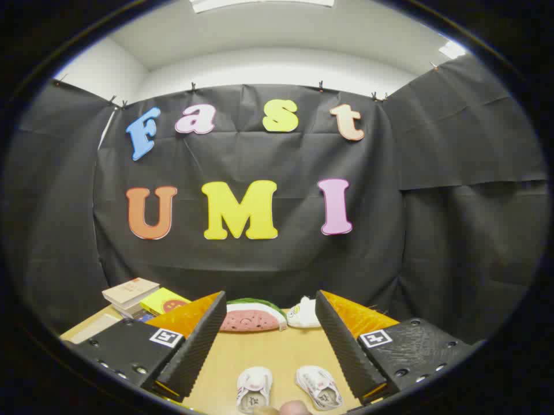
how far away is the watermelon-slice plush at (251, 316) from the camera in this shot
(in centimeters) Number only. 53.1
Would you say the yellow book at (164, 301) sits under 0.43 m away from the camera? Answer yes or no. no
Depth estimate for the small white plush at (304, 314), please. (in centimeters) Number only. 55.0
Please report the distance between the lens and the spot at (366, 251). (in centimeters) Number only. 89.4
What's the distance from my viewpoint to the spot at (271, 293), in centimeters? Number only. 83.4
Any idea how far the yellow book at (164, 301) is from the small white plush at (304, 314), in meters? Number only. 0.549
